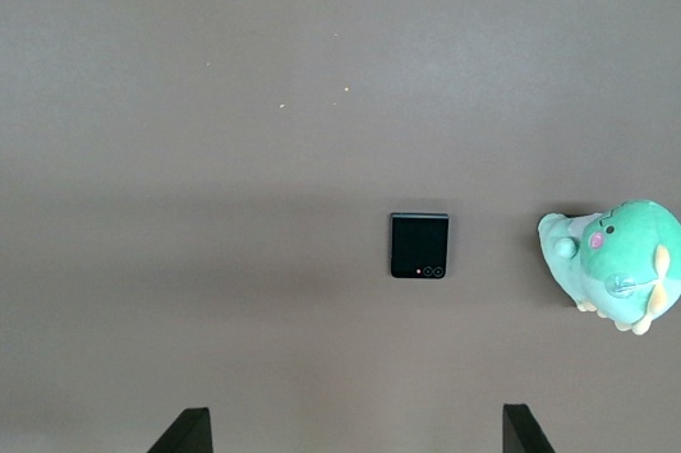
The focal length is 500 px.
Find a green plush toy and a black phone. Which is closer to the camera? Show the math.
Green plush toy: at (621, 259), depth ≈ 46.5 cm
Black phone: at (417, 234), depth ≈ 62.0 cm
Compare the depths: 46.5 < 62.0
Answer: green plush toy
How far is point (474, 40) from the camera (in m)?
0.576
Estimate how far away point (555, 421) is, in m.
0.697
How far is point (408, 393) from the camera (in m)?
0.686
